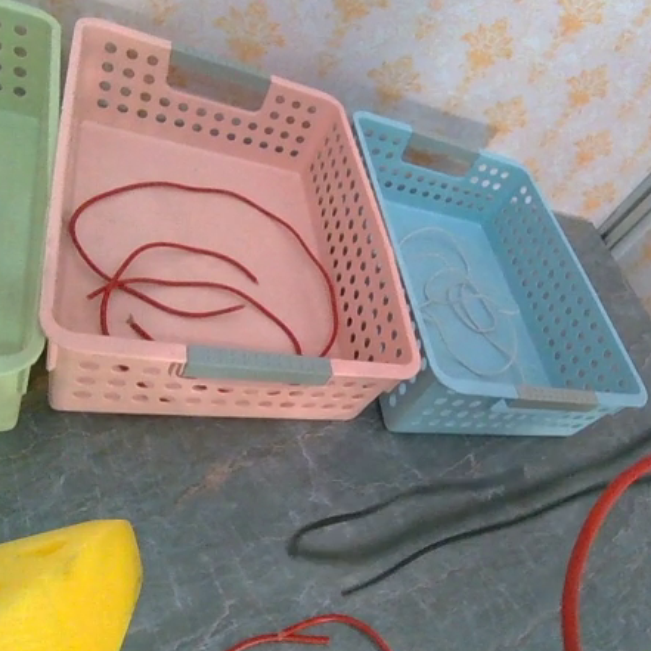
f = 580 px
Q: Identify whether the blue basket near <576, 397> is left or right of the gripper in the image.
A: right
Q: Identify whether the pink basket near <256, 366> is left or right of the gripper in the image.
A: left
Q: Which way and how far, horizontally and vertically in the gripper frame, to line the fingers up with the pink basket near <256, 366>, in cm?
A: left: 7.5cm, then down: 7.6cm
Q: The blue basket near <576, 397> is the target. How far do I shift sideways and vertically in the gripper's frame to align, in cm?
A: right: 12.6cm, then down: 15.1cm
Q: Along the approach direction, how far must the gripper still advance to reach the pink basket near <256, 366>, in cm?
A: 19.4cm
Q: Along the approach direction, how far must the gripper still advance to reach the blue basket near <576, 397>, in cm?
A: 28.5cm
